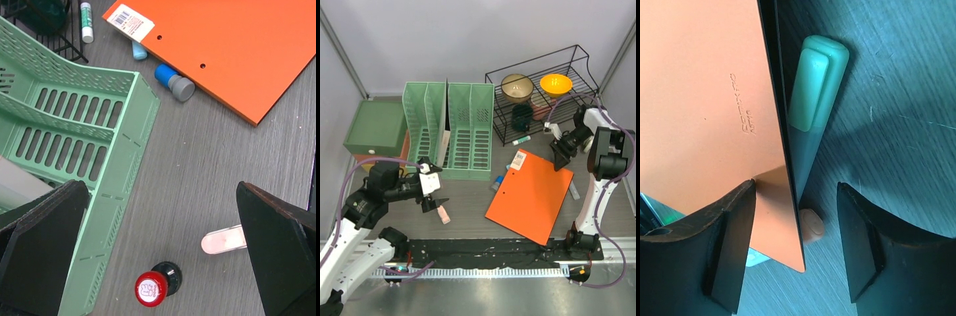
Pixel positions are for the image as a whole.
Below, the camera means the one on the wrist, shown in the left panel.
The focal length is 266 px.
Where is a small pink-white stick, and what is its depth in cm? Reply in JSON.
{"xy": [223, 240], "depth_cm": 30.7}
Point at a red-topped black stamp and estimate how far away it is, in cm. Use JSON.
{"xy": [155, 287], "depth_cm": 28.1}
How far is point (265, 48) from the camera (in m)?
0.367
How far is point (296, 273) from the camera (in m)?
0.084
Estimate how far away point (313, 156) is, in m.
0.336
